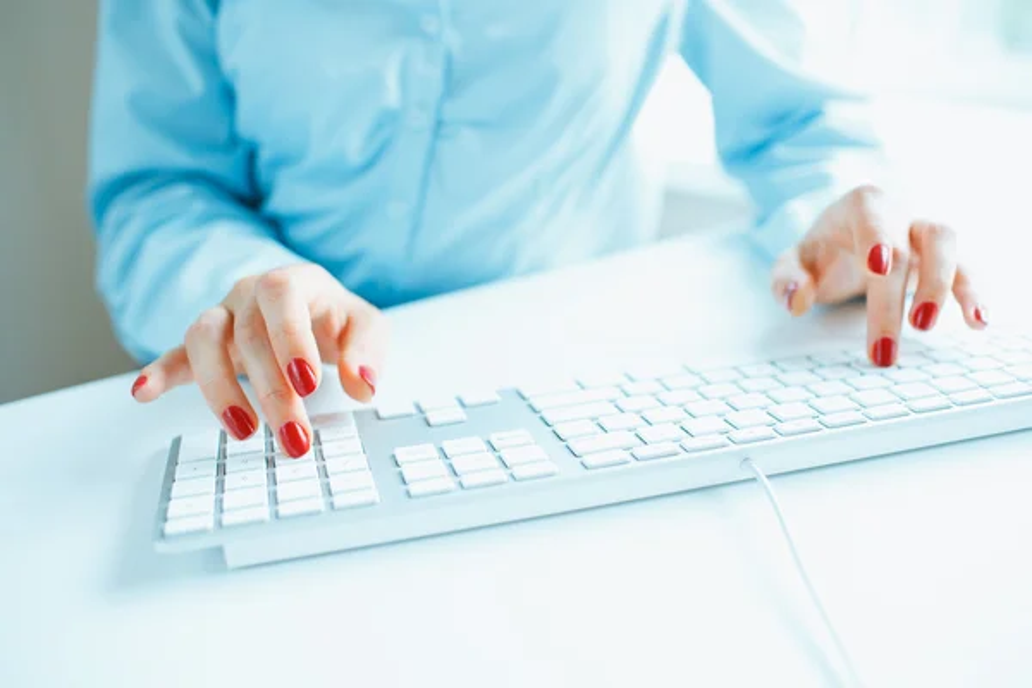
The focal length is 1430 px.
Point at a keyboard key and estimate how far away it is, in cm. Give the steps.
Position in the image: (575, 398)
Opposite edges: (530, 405), (621, 393)
Apparent size = sqrt((621 - 530)^2 + (405 - 393)^2) = 92 px
Real size: about 3.9 cm
Distance from the camera = focal length * real size / apparent size = 1430 * 3.9 / 92 = 60.6 cm
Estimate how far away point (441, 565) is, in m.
0.519
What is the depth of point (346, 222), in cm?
91.0
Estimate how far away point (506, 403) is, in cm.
61.4
